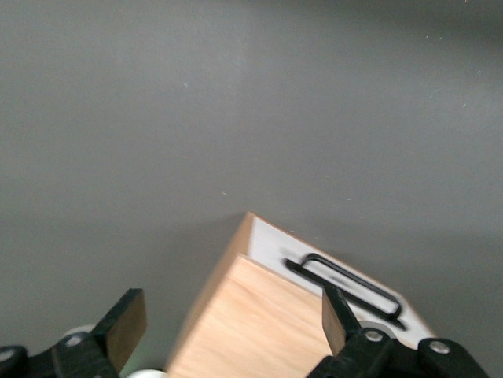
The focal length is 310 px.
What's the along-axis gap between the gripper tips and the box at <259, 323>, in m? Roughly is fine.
Roughly 0.21 m ahead of the tips.
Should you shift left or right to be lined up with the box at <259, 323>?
For the box at <259, 323>, it's right.
